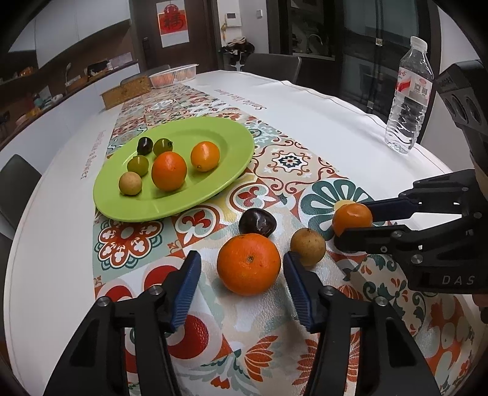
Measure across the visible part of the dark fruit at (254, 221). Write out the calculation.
Physical size ≈ 2.8 cm
Opposite edges: (239, 219), (276, 224)
Size in the image = √((276 − 239)² + (224 − 219)²) = 37 px
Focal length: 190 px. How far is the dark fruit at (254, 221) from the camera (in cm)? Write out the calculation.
Distance from the camera = focal length × physical size ÷ size in the image = 190 × 2.8 ÷ 37 = 14.4 cm
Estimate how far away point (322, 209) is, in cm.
16.7
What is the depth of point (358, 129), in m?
0.29
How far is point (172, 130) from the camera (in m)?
0.28
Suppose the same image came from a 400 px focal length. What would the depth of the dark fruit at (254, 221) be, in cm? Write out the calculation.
Distance from the camera = focal length × physical size ÷ size in the image = 400 × 2.8 ÷ 37 = 30.3 cm
